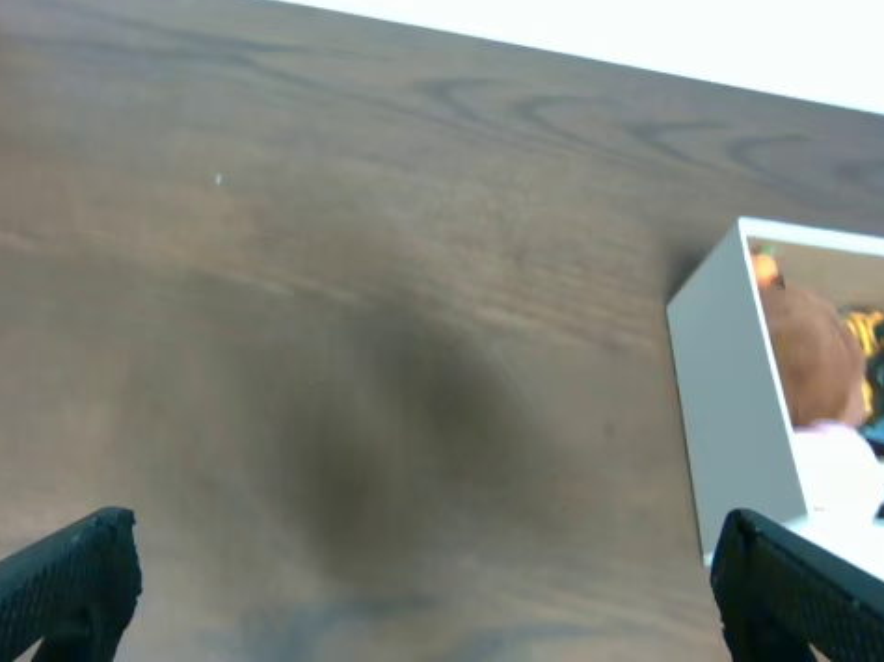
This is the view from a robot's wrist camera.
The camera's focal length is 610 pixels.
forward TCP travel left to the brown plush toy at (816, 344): 22.6cm.
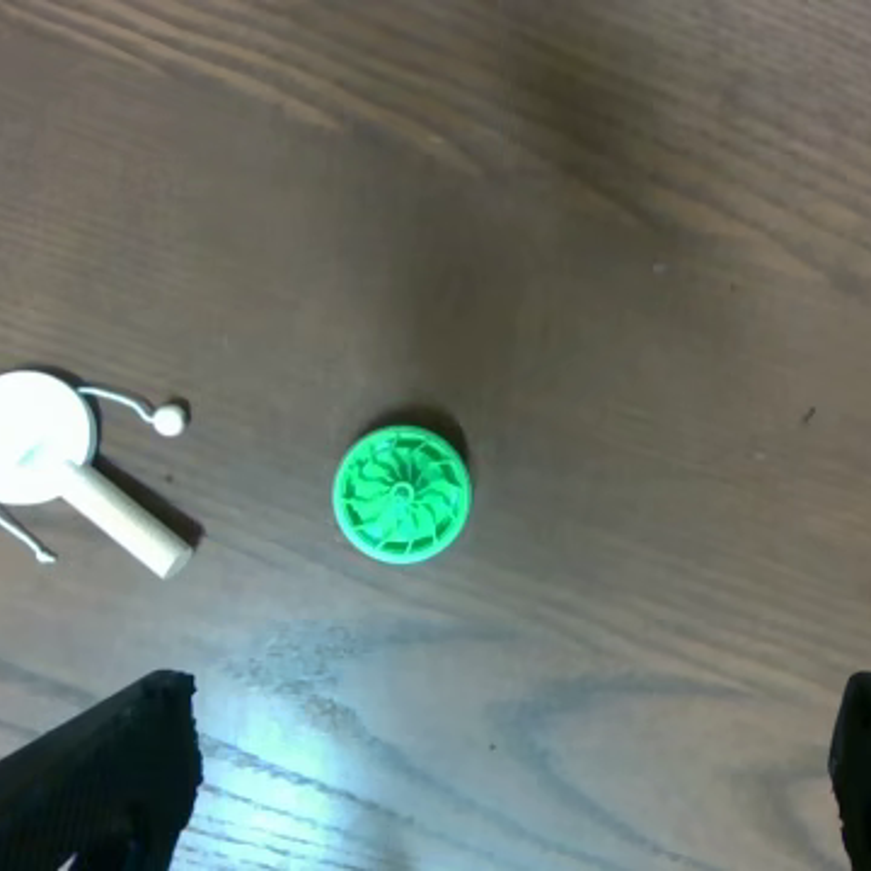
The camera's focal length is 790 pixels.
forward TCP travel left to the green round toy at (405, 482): 18.8cm.
